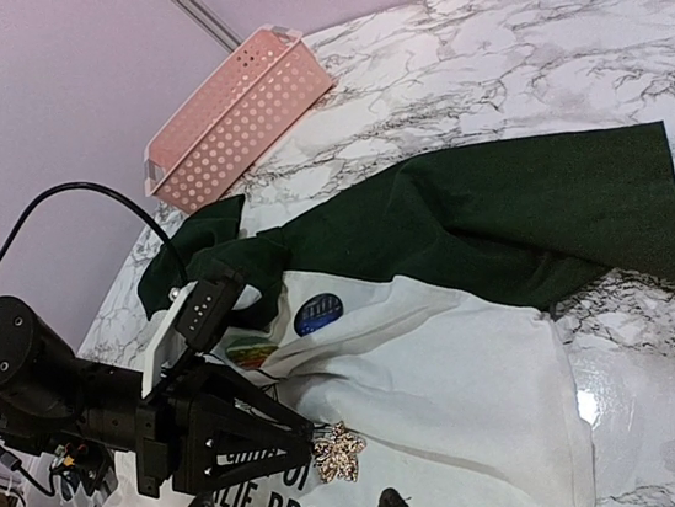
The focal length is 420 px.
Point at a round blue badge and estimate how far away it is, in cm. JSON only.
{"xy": [322, 308], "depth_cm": 33.5}
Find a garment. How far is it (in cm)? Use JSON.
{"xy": [514, 222], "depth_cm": 24.3}
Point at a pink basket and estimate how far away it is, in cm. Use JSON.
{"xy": [271, 80], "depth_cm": 47.4}
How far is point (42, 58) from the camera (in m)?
0.57
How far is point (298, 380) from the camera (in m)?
0.31
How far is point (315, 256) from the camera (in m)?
0.37
